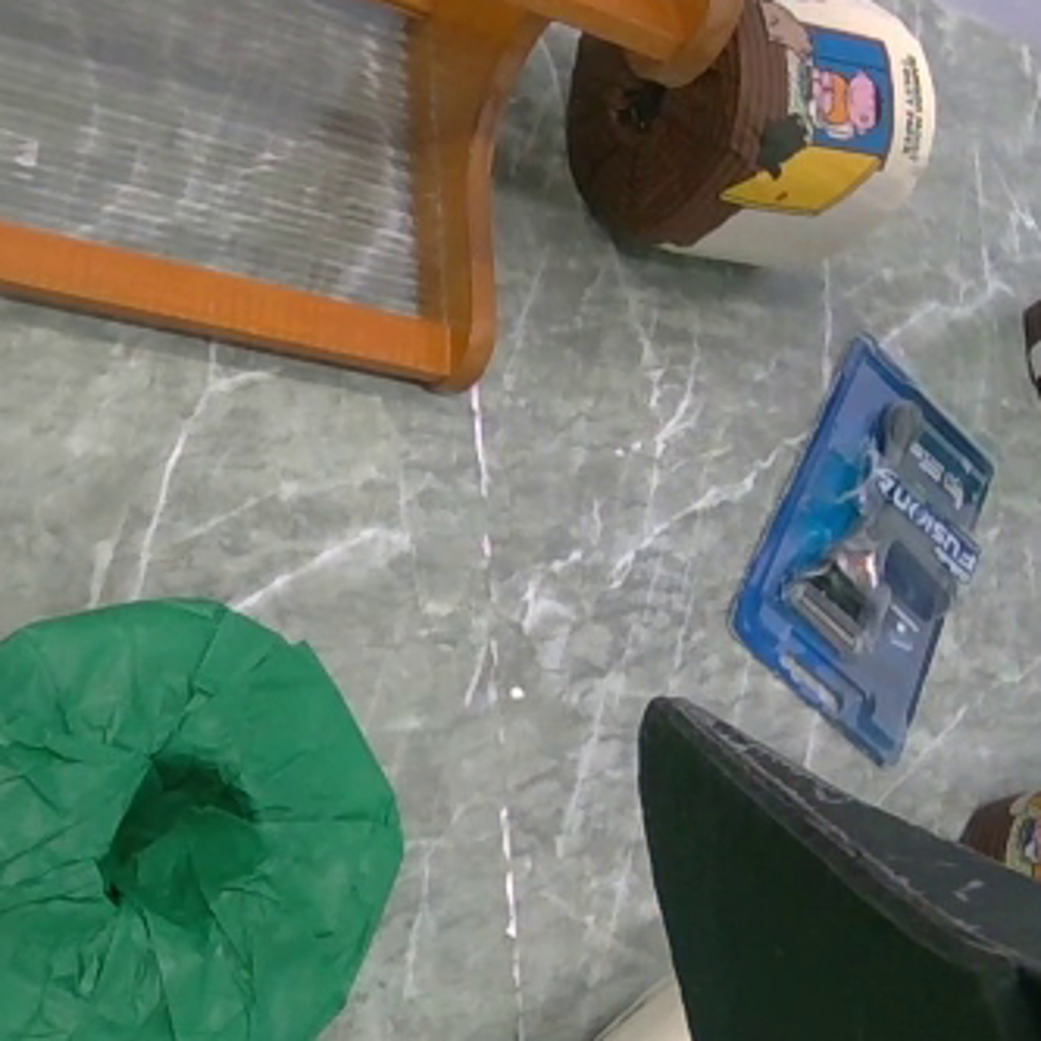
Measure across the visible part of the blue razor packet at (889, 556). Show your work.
Real size ≈ 9.0 cm
Opposite edges: (776, 511), (961, 586)
Size in pixels = √((961 − 776)² + (586 − 511)²) = 200 px
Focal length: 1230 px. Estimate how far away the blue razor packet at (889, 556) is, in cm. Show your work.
Depth = focal length × real size / size in pixels = 1230 × 9.0 / 200 = 55.4 cm
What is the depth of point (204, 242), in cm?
44.7
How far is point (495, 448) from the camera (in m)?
0.479
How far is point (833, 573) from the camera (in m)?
0.524
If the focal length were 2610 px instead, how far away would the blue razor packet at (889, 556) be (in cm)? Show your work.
Depth = focal length × real size / size in pixels = 2610 × 9.0 / 200 = 117.5 cm
